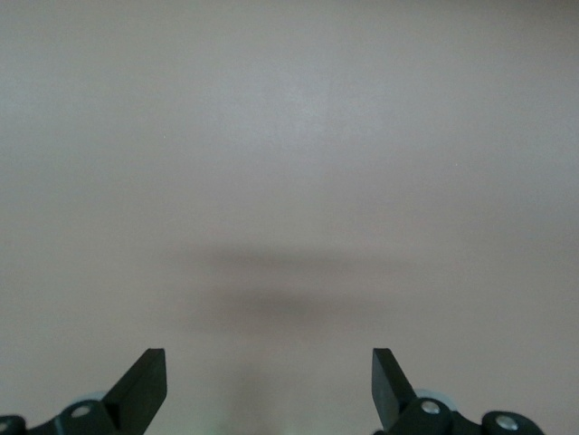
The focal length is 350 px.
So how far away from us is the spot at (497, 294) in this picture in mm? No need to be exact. 606
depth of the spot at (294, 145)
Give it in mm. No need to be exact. 580
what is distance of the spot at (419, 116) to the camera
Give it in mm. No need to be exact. 566
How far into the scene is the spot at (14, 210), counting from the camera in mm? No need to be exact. 614
